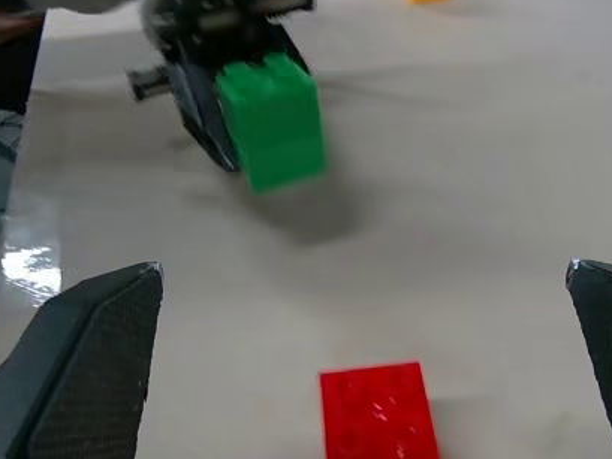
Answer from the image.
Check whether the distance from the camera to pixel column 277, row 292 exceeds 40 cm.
no
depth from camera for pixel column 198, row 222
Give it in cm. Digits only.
27.1
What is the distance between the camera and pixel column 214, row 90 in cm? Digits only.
25.7
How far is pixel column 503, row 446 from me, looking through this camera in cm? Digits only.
18.5
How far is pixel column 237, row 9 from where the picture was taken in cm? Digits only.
26.7
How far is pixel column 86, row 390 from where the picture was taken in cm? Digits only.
6.8
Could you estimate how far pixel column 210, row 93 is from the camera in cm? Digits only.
25.8
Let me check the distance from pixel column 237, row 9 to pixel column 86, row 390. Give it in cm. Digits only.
23.2
